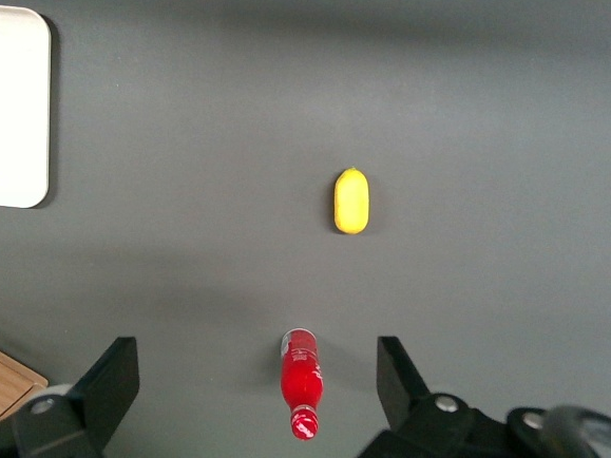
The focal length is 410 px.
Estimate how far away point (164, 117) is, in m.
0.560
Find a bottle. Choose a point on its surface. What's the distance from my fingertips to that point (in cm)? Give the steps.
Where the fingertips would meet: at (252, 345), depth: about 15.5 cm
Bottle: at (300, 378), depth: about 48.5 cm
Forward = object depth - fingertip depth = 48.5 - 15.5 = 33.0 cm
Right of the fingertips: about 3.6 cm
Down from the fingertips: about 15.4 cm
Distance = sqrt(forward^2 + right^2 + down^2) = sqrt(33.0^2 + 3.6^2 + 15.4^2) = 36.6 cm
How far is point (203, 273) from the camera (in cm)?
59.2
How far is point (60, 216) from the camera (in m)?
0.578
